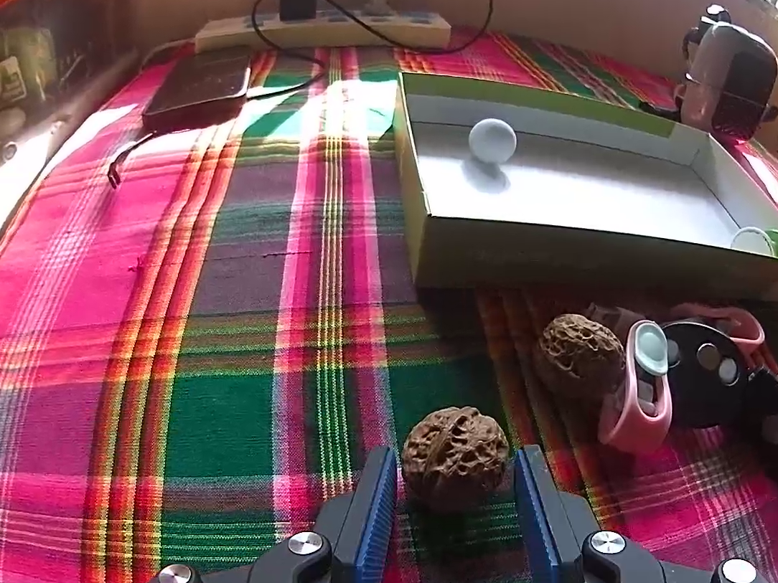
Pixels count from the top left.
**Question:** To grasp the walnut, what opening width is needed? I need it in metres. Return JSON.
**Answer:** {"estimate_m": 0.029}

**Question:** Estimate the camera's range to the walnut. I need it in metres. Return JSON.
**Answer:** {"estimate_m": 0.110}

